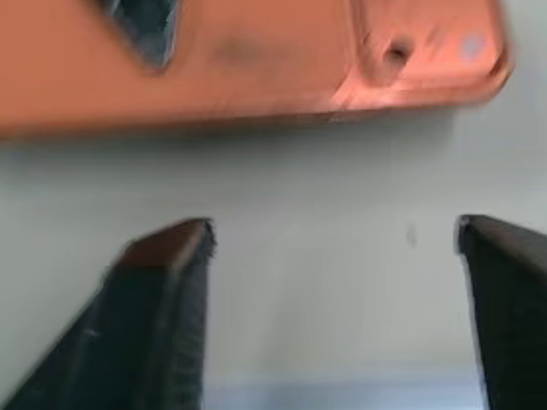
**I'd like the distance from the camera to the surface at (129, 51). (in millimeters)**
198 mm

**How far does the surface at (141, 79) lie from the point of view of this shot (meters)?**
0.196 m

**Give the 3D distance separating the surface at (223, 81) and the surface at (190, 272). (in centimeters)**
12.1 cm

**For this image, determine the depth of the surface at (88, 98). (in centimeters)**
19.3 cm

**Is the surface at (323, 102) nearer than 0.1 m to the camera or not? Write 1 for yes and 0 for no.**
0

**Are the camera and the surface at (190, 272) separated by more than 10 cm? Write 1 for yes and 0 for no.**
0

